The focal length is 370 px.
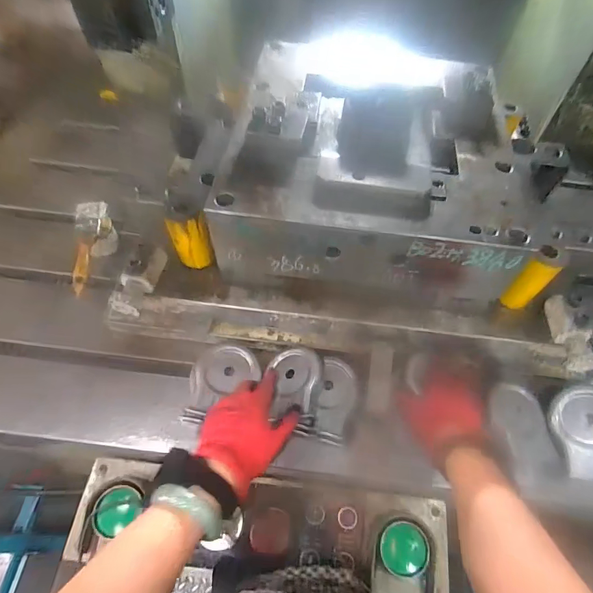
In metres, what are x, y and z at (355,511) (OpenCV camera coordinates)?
(0.091, 0.331, 0.554)

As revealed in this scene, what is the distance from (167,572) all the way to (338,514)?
1.030 feet

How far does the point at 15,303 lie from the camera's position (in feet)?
2.188

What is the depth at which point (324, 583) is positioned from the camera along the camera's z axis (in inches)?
16.35

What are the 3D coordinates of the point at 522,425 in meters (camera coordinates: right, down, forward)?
(0.347, 0.197, 0.549)

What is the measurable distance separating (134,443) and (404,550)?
45.3 centimetres

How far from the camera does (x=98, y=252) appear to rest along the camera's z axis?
28.20 inches

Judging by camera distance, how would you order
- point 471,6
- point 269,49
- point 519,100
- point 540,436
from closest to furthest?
point 540,436 < point 269,49 < point 519,100 < point 471,6

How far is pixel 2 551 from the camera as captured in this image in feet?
2.760

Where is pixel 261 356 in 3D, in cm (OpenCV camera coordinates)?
(-5.6, 9.9, 60.9)

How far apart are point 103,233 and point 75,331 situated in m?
0.186

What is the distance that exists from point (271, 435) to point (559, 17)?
1.218 meters

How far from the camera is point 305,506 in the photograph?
0.555m

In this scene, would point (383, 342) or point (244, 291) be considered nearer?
point (244, 291)

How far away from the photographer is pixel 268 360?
61.0cm

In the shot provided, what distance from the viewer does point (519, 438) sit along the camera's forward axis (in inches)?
21.52

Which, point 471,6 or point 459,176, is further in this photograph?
point 471,6

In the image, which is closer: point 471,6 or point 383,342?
point 383,342

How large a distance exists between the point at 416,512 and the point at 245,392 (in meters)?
0.342

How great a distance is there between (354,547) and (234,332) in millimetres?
374

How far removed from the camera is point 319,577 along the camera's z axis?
16.48 inches

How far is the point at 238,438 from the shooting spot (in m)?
0.406

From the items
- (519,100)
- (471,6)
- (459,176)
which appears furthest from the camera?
(471,6)
